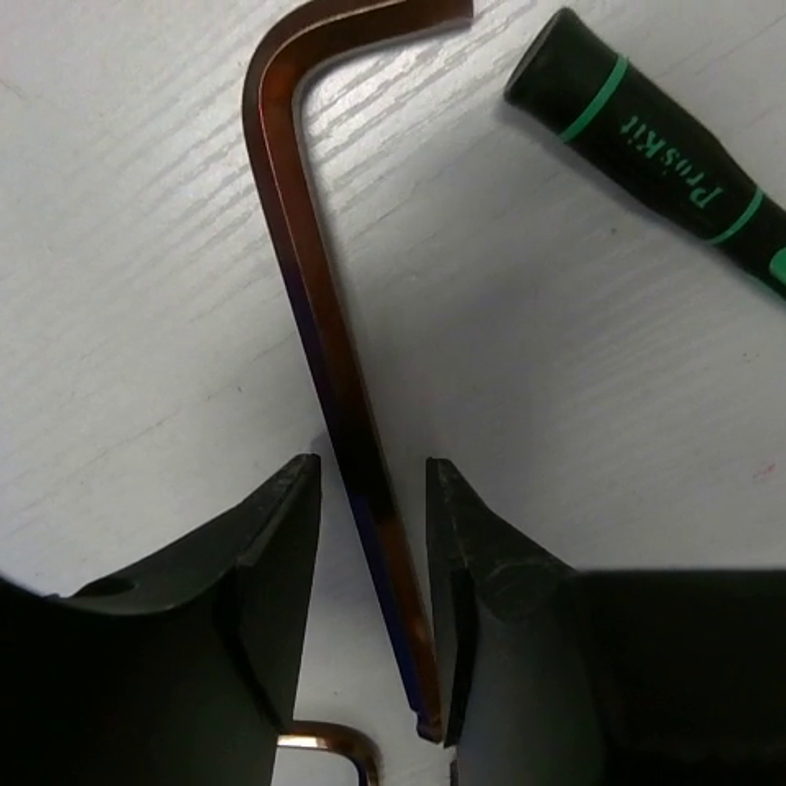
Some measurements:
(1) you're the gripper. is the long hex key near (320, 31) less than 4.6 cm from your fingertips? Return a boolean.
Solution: false
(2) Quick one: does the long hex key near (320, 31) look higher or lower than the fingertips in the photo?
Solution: The long hex key near (320, 31) is higher in the photo.
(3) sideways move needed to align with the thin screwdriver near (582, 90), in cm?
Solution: The sideways correction needed to align the end effector with the thin screwdriver near (582, 90) is 3.7 cm right.
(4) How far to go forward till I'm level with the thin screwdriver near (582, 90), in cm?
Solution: Along where the gripper points, the separation between its tips and the thin screwdriver near (582, 90) is 2.6 cm.
